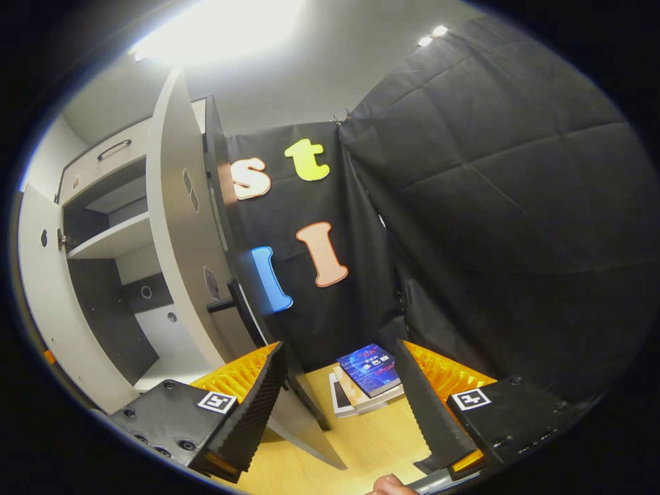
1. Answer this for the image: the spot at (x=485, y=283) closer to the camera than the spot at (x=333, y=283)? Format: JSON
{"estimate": true}
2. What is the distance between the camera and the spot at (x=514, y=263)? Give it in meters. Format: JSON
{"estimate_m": 0.456}
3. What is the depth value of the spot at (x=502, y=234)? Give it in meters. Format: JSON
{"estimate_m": 0.472}
